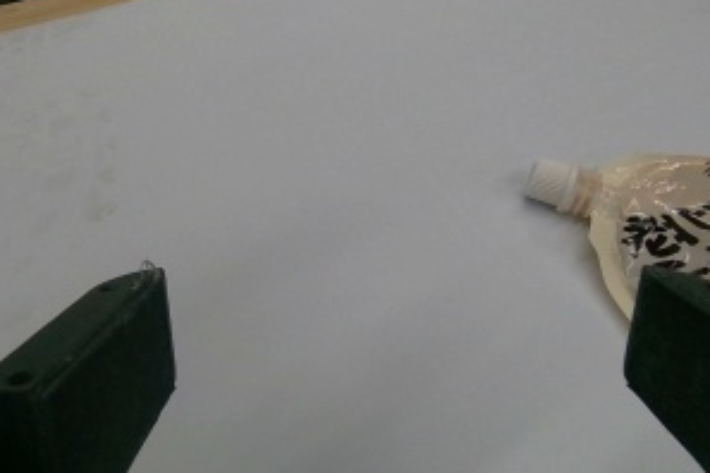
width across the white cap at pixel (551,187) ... 19 mm
